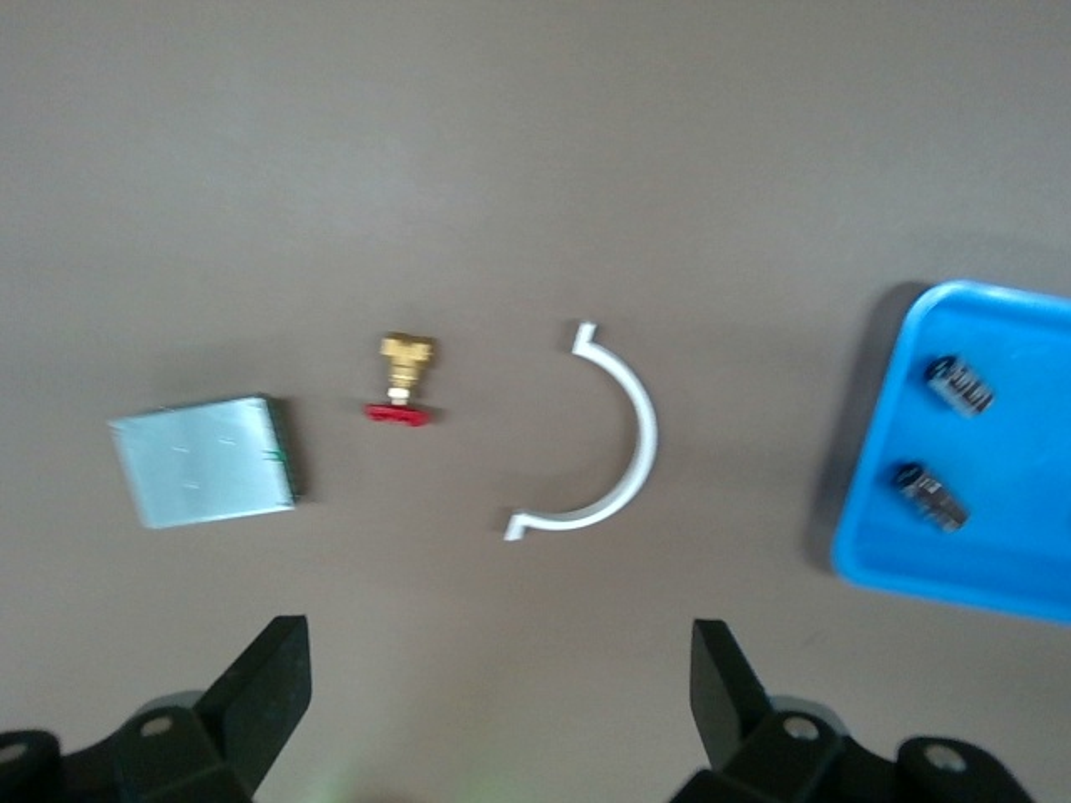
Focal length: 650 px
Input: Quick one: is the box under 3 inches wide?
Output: No.
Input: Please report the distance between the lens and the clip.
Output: It's about 21.2 inches away.
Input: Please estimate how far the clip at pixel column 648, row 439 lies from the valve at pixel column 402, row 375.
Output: Best guess: 8.2 inches.
